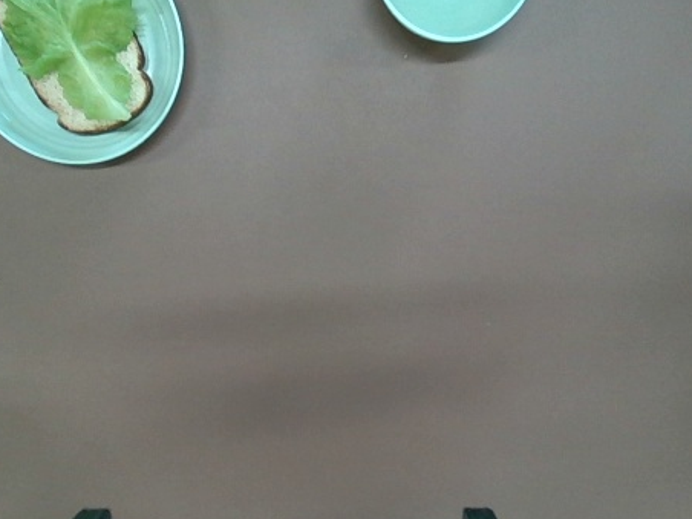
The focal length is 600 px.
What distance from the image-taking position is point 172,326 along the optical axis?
0.577 m

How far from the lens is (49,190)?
55.4 centimetres

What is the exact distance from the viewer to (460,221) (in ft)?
1.880

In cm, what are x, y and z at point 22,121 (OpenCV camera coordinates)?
(-29.4, -12.5, 53.4)

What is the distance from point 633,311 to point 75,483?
59.6cm

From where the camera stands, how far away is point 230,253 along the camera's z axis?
22.40 inches

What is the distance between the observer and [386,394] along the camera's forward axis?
1.950ft

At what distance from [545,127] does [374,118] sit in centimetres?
16.0

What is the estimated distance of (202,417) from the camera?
59.1cm

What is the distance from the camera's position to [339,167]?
562 mm

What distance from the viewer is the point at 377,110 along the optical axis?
0.556 m

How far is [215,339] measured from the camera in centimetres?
58.0

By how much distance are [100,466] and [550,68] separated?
0.590 m

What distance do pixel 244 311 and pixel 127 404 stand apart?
0.156 meters

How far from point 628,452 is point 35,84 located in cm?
67.6

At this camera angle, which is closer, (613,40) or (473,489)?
(613,40)

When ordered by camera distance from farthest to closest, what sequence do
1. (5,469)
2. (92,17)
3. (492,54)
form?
(5,469), (492,54), (92,17)

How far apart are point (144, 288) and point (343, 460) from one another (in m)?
0.266

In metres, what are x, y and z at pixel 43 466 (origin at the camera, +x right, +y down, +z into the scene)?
(-0.316, 0.216, 0.593)

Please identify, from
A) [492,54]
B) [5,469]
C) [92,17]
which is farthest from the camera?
[5,469]

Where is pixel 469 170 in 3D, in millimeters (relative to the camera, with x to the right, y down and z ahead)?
(115, -82, 567)

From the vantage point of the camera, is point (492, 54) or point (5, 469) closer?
point (492, 54)

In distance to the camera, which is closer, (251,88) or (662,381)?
(251,88)
